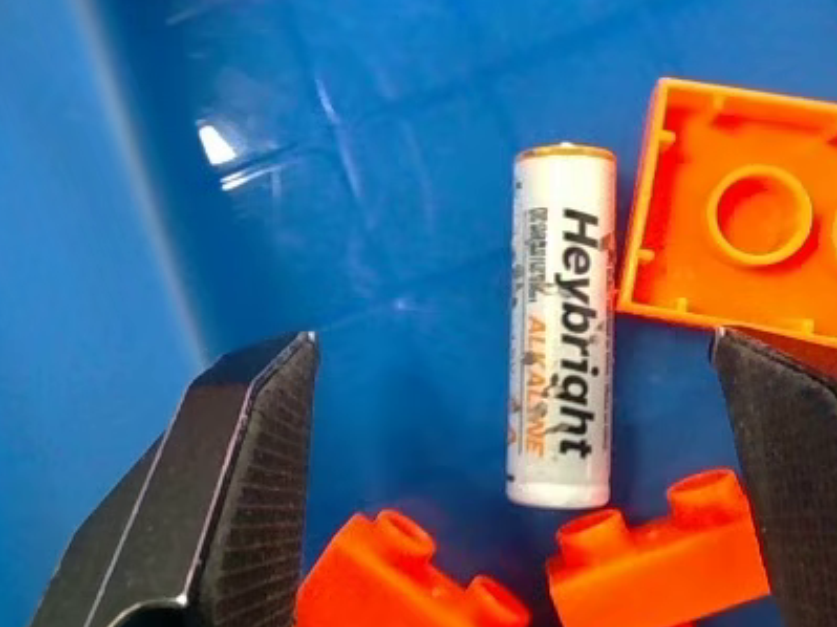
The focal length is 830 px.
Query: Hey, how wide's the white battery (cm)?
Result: approximately 1.4 centimetres
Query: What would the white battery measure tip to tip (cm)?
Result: approximately 5.0 centimetres
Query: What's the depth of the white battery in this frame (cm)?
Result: approximately 11.4 centimetres
